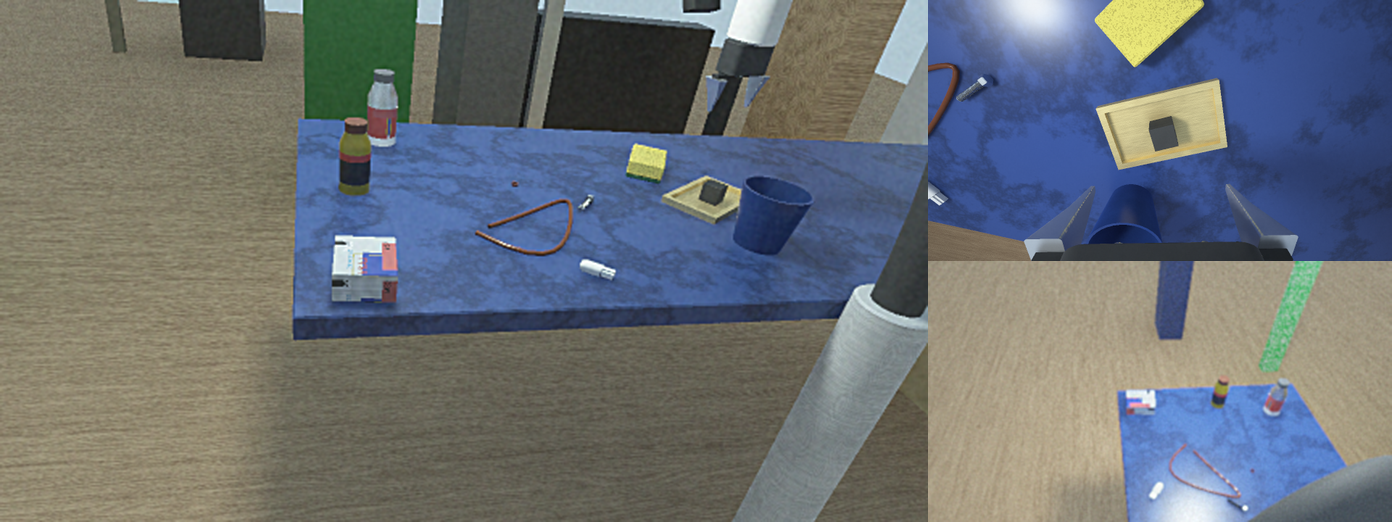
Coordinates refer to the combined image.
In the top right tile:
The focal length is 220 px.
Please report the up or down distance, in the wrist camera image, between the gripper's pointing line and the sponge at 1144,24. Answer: Approximately 9.8 centimetres up.
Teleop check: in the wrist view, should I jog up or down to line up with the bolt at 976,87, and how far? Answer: Looks like 3.4 centimetres up.
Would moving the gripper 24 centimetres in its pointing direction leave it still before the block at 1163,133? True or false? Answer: False
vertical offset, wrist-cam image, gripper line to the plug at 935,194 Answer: Around 11.6 centimetres down, I think.
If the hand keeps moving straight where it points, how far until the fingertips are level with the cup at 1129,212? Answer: 7.8 centimetres or so.
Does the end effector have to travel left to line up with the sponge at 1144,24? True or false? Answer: True
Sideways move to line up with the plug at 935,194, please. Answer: Close to 31.3 centimetres left.
